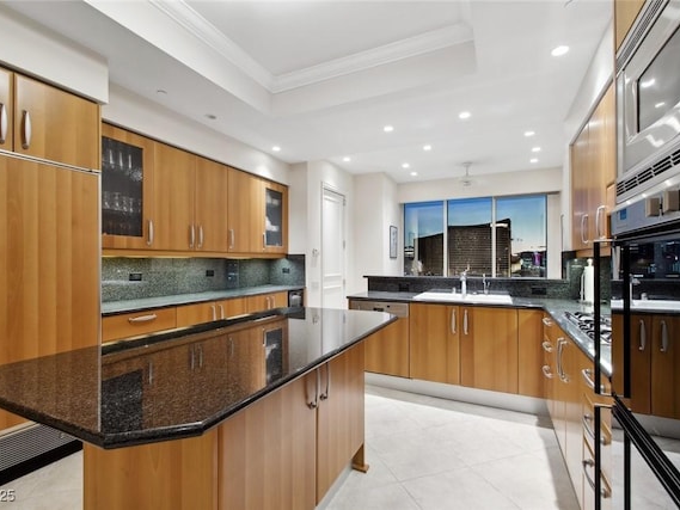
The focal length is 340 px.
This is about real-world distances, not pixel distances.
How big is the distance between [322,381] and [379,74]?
2.39 metres

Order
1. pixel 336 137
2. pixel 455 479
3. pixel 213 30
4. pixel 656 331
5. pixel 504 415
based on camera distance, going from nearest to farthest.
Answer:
pixel 656 331 → pixel 455 479 → pixel 213 30 → pixel 504 415 → pixel 336 137

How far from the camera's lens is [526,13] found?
1.89 metres

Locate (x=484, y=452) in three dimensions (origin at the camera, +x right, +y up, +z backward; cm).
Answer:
(95, -130, -230)

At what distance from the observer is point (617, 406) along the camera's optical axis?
1019 millimetres

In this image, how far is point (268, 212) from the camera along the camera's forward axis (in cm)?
442

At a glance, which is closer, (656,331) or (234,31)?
(656,331)

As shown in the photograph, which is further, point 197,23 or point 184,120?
point 184,120

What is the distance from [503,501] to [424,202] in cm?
566

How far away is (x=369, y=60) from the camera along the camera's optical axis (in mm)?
2770

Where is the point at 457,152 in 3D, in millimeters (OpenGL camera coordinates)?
(1664, 1469, -4975)

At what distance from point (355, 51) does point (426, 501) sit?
3.05m

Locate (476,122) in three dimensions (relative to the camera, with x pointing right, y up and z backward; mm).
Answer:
(1326, 1298, -3411)

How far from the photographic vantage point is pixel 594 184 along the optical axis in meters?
2.23

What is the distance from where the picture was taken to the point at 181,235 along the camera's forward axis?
10.4 feet

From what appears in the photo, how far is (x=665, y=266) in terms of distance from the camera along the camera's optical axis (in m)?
0.75

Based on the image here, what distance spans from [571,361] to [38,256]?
2.92m

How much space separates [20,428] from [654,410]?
2.80 m

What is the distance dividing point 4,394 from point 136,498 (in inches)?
19.5

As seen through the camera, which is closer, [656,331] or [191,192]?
[656,331]

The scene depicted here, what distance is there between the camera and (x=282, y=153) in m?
4.32

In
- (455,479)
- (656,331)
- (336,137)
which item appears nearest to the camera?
(656,331)

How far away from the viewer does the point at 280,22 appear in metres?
2.35
